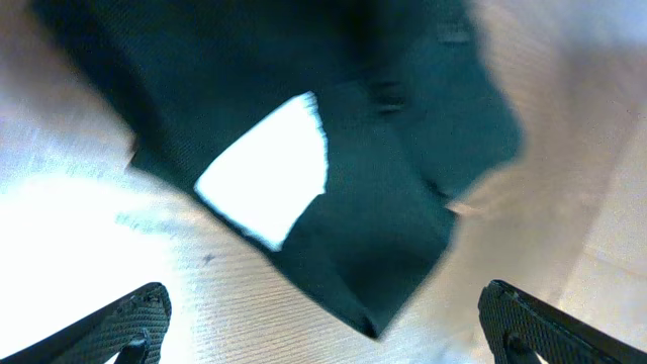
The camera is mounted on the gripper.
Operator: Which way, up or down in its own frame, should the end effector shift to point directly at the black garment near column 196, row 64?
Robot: Up
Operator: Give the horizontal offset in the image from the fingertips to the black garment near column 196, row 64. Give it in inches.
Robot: Left 2.2 in
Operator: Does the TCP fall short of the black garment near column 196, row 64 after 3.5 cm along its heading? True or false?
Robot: True
